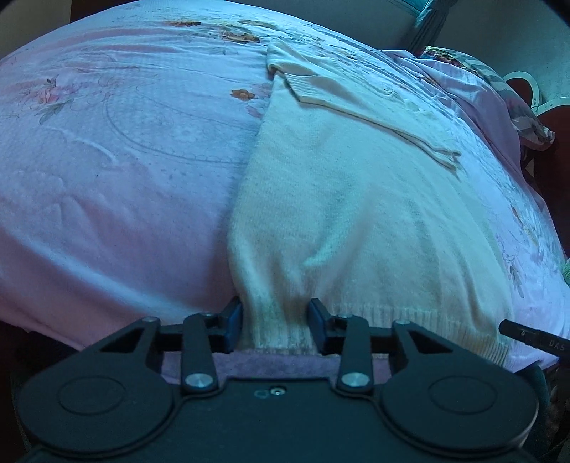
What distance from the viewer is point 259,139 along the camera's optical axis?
0.717 ft

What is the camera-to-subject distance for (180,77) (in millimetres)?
271

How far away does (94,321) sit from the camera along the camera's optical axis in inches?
4.37

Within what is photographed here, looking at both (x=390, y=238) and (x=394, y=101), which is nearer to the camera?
(x=390, y=238)

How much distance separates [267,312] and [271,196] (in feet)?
0.278

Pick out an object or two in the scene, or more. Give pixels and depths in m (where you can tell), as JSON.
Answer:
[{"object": "pink floral bedsheet", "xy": [107, 171], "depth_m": 0.157}, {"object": "cream knit sweater", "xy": [349, 214], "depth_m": 0.208}, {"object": "patterned pillow", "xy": [517, 107]}]

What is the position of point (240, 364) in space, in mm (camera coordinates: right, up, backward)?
(-20, -66, -131)

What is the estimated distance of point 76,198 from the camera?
5.46 inches

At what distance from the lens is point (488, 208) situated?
366 millimetres

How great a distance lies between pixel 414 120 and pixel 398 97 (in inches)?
4.32

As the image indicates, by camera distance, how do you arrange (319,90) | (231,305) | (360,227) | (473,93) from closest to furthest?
(231,305) → (360,227) → (319,90) → (473,93)

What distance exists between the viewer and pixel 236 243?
155 millimetres

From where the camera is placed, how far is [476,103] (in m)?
0.706

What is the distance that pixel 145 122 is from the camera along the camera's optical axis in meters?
0.201

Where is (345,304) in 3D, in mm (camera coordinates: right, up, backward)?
(44, -41, -166)

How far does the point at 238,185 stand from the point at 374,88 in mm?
490

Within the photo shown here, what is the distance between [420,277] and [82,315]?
0.244 metres

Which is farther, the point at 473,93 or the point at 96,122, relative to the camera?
the point at 473,93
